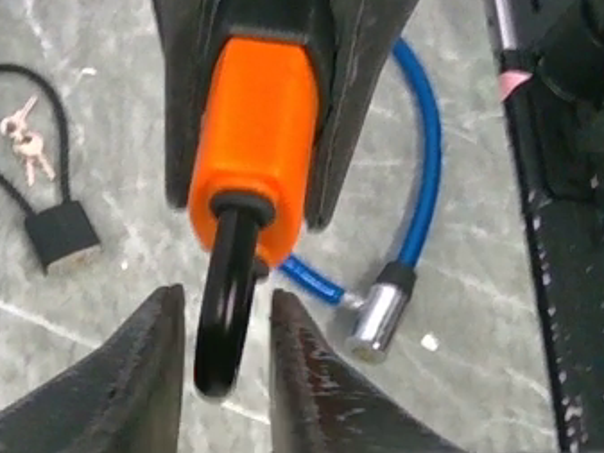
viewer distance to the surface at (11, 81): 45.9 cm
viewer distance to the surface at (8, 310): 40.7 cm
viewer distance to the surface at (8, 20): 47.4 cm
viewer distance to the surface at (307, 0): 13.3 cm
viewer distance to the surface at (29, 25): 47.7 cm
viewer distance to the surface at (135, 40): 49.1 cm
